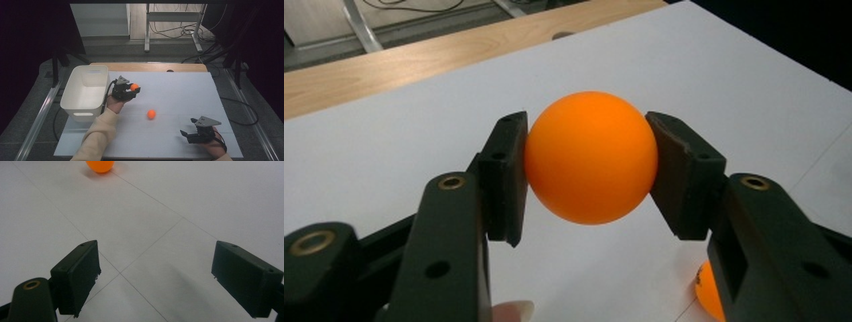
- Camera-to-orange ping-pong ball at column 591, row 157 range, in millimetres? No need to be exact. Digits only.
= 90
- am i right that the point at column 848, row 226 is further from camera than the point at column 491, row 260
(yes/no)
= Yes.
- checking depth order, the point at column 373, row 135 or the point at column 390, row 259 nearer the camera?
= point at column 390, row 259
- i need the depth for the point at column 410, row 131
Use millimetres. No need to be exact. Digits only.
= 250
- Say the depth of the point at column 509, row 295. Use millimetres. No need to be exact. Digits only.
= 181
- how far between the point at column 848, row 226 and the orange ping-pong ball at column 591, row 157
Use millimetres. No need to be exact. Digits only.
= 296
